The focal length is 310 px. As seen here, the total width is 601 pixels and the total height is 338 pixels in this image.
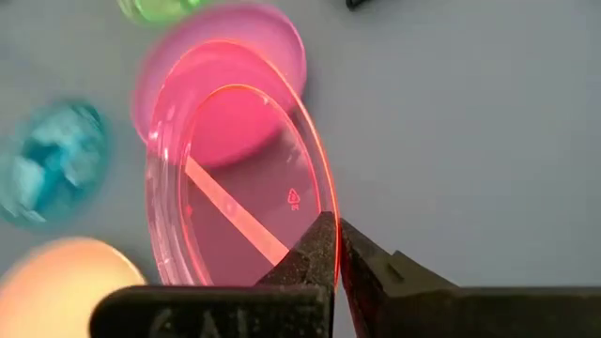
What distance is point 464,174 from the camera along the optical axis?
0.25m

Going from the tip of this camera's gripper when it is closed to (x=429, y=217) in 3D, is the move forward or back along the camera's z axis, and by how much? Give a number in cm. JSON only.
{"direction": "forward", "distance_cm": 13.7}

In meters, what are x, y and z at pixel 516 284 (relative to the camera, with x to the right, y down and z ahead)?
(0.155, 0.083, 0.218)

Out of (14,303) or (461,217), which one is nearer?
(461,217)

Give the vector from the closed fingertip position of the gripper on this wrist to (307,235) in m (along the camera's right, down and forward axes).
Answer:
(-0.009, -0.001, -0.024)

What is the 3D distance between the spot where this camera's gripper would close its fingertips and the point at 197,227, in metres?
0.05

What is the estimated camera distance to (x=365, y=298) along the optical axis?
0.07 metres

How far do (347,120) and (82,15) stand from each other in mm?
424

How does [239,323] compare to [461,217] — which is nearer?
[239,323]

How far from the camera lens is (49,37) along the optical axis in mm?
433

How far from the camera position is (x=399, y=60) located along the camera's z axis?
0.985ft

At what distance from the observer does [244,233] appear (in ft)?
0.35

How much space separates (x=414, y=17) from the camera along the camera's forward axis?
0.31 m

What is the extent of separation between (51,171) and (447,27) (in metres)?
0.46

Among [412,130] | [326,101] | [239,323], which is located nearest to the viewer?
[239,323]

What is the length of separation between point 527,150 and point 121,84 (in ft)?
1.43

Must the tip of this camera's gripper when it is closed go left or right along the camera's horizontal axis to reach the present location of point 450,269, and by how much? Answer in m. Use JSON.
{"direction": "right", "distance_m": 0.103}

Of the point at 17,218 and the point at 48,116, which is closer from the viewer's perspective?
the point at 17,218

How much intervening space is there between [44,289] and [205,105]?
1.026ft

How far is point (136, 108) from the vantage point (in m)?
0.33

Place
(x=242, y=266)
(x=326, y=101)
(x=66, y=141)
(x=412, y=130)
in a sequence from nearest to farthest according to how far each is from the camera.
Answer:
1. (x=242, y=266)
2. (x=412, y=130)
3. (x=326, y=101)
4. (x=66, y=141)

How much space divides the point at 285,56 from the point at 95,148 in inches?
9.50

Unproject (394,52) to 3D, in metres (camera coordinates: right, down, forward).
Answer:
(0.094, -0.119, 0.305)

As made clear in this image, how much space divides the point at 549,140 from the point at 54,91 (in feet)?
1.81

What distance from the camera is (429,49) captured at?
29.7 centimetres

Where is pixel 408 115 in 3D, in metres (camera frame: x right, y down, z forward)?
(0.098, -0.051, 0.279)

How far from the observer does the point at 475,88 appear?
0.27m
